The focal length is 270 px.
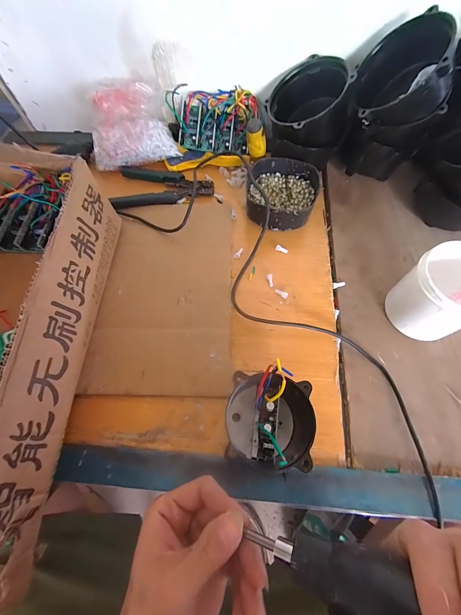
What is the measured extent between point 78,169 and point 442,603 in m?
0.477

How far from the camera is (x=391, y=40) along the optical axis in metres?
0.391

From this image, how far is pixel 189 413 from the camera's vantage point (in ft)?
1.143

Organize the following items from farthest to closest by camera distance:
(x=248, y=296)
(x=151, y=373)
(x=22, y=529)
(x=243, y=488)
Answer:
(x=248, y=296), (x=151, y=373), (x=243, y=488), (x=22, y=529)

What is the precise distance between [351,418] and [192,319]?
250 mm

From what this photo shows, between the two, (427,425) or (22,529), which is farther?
(427,425)

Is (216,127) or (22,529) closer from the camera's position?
(22,529)

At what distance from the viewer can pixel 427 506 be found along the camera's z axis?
0.300m

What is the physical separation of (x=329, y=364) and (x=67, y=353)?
330 mm

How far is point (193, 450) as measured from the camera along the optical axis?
0.330m

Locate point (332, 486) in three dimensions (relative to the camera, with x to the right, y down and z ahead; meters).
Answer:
(0.117, 0.205, 0.308)

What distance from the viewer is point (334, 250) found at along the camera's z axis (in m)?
0.456

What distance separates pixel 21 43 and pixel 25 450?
25.79 inches

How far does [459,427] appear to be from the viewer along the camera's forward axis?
1.094 ft

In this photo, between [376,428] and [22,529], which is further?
[376,428]

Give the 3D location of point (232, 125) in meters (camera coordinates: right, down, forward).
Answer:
(0.004, -0.350, 0.517)

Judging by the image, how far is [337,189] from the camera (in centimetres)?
50.8

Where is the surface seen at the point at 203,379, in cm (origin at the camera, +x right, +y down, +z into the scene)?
(-3.6, 9.5, 35.8)

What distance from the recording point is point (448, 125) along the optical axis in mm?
428

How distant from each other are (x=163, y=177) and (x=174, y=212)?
9.5 cm

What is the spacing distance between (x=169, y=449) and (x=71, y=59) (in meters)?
0.672

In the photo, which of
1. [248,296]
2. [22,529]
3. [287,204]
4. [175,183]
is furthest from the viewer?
[175,183]

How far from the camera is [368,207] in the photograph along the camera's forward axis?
0.489 metres
